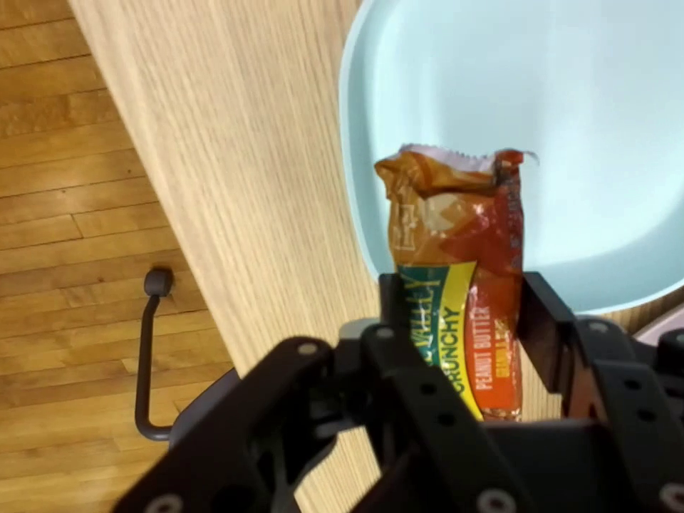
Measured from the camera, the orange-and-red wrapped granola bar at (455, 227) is 147 mm away.
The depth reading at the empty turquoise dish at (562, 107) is 233 mm.
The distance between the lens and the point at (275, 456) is 100 mm.
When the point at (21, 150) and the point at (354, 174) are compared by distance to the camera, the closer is the point at (354, 174).
